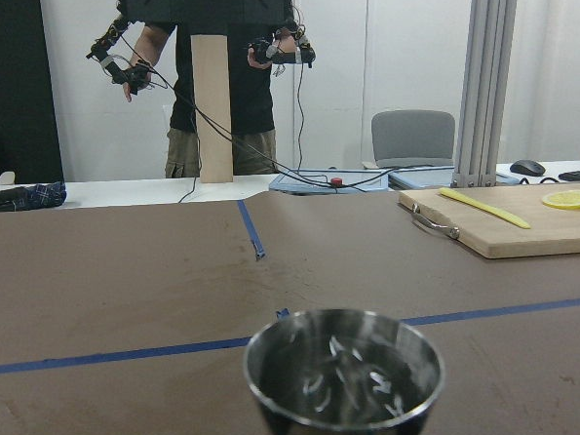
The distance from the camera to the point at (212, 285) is 16.5 in.
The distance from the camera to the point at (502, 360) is 12.0 in.
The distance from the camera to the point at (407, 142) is 93.3 in.
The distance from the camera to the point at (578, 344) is 12.7 in.
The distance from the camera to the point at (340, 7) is 98.2 in.
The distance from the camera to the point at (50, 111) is 86.7 in.
